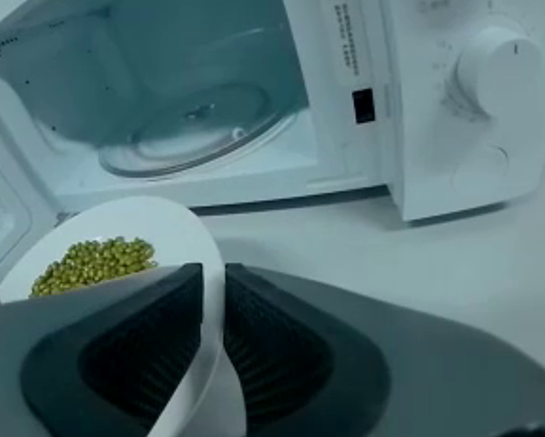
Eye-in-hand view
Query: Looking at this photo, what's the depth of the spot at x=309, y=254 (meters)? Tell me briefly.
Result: The spot at x=309, y=254 is at a depth of 0.211m.
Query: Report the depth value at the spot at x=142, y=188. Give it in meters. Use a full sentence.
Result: Relative to the camera, the spot at x=142, y=188 sits at a depth of 0.236m.
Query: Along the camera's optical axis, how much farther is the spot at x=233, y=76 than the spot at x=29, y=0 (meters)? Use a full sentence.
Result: The spot at x=233, y=76 is more remote from the camera than the spot at x=29, y=0 by 0.265m.
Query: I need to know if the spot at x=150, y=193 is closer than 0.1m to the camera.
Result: no
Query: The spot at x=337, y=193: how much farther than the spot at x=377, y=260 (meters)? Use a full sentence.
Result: The depth of the spot at x=337, y=193 exceeds that of the spot at x=377, y=260 by 0.047m.
